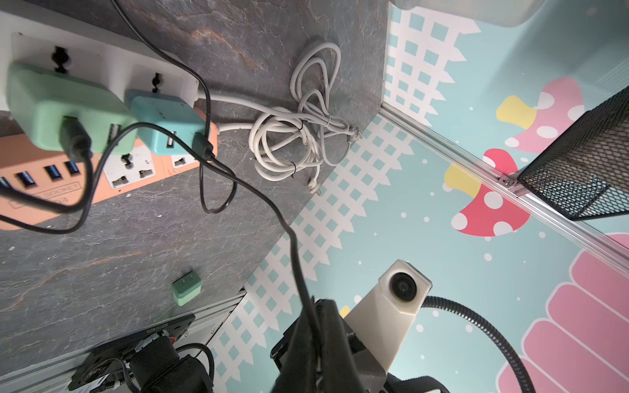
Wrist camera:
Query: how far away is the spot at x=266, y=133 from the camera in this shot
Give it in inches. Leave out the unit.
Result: 13.4
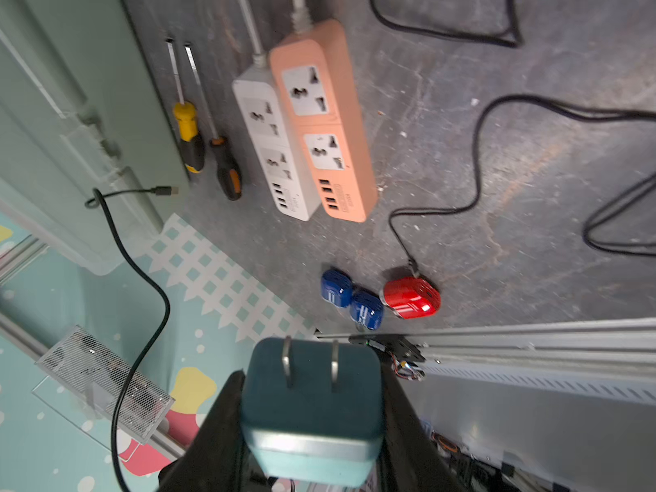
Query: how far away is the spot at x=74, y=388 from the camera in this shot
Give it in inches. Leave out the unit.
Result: 19.4
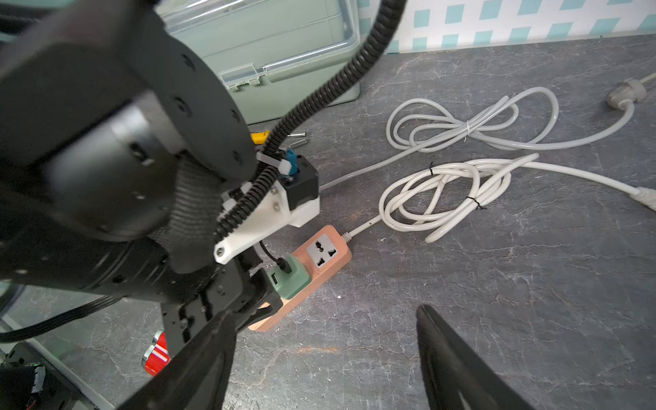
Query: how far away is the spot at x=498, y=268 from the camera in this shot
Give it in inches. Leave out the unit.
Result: 10.8
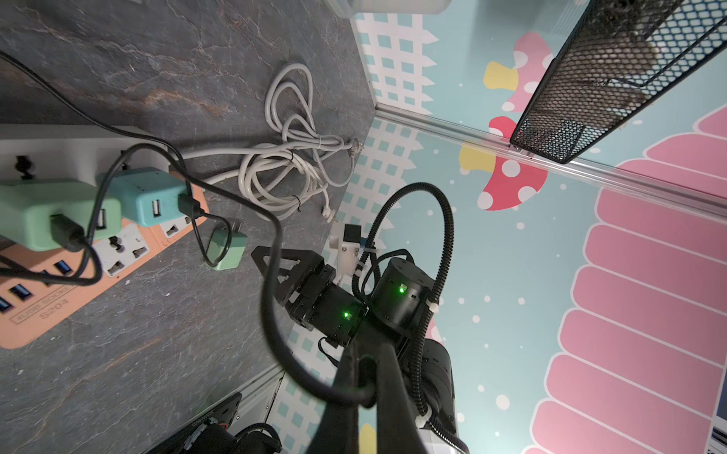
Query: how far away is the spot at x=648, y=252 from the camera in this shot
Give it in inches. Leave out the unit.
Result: 23.8
